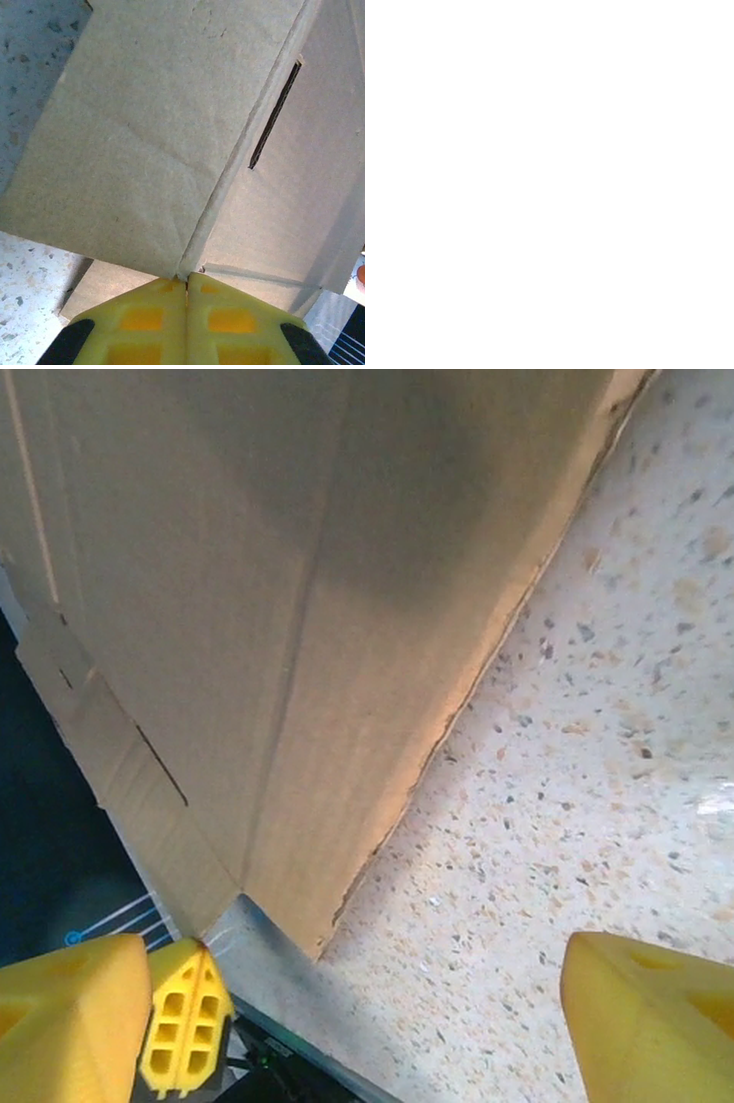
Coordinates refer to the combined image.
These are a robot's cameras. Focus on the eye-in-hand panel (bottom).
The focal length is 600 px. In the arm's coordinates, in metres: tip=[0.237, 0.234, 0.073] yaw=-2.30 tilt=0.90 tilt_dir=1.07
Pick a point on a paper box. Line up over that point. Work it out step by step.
Paper box: pixel (252, 598)
Spot straight below the gripper: (592, 786)
Offset right in the image: about -0.119 m
Offset up in the image: about 0.006 m
Image right, in the arm's axes = (cos(yaw), sin(yaw)) = (cos(-2.30), sin(-2.30)) = (-0.666, -0.746)
Image up, in the arm's axes = (-sin(yaw), cos(yaw)) = (0.746, -0.666)
Move = offset right * image right + offset up * image up = -0.119 * (-0.666, -0.746) + 0.006 * (0.746, -0.666) = (0.084, 0.085) m
New position = tip + move = (0.237, 0.234) + (0.084, 0.085) = (0.321, 0.319) m
Distance to move = sqrt(0.084^2 + 0.085^2) = 0.120 m
Lined up to begin with (within 0.02 m)? 0.120 >= 0.02, so no
